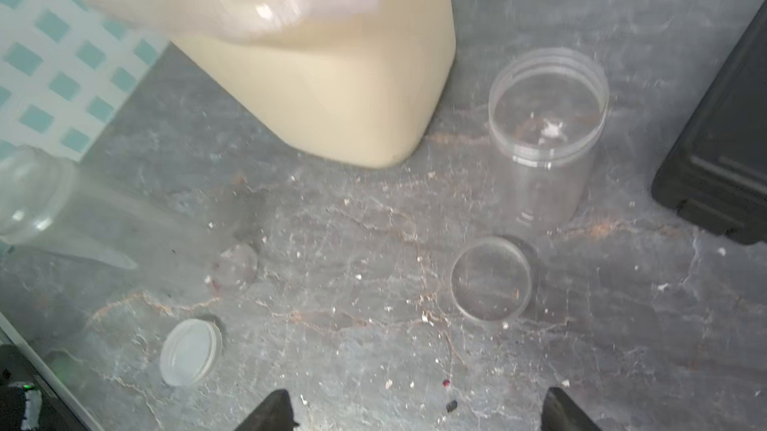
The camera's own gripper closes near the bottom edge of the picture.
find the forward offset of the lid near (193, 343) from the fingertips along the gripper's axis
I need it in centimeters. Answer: 17.2 centimeters from the fingertips.
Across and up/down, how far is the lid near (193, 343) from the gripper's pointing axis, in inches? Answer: The gripper should go 8.4 inches left and 5.7 inches down.
